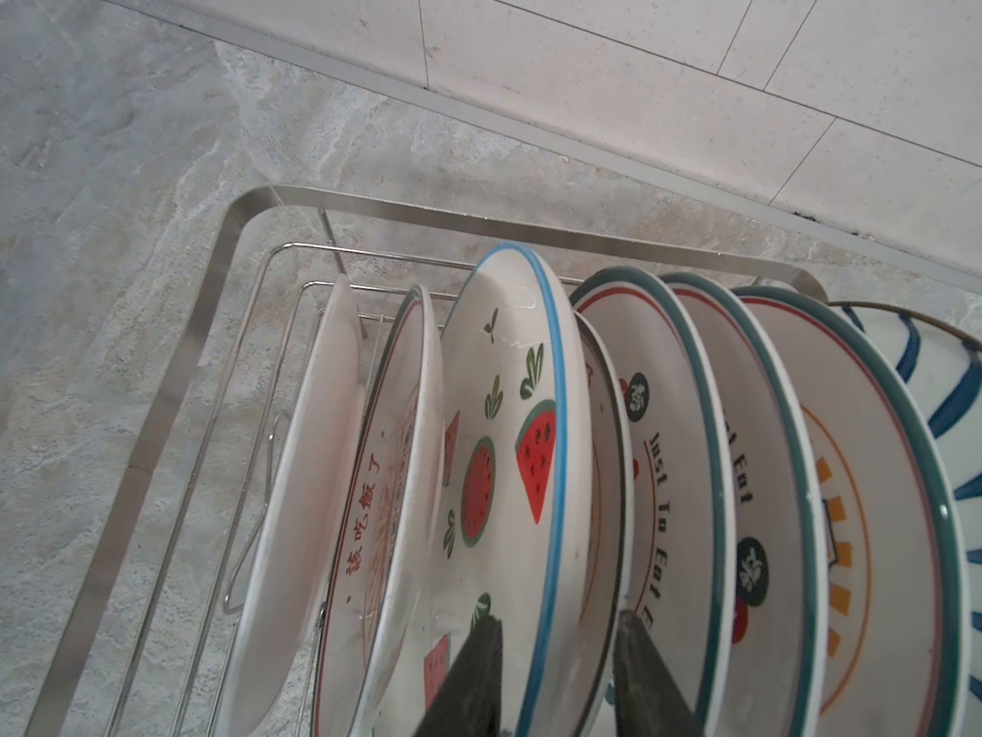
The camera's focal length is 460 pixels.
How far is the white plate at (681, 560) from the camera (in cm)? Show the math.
True size ≈ 12.1 cm
Edge pixels: (631, 267), (716, 719)
Size in pixels = sqrt((716 - 631)^2 + (719 - 267)^2) = 460 px
Distance = focal length * true size / size in pixels = 460 * 12.1 / 460 = 12.1 cm
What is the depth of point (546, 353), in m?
0.12
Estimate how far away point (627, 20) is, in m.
0.33
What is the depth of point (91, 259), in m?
0.31
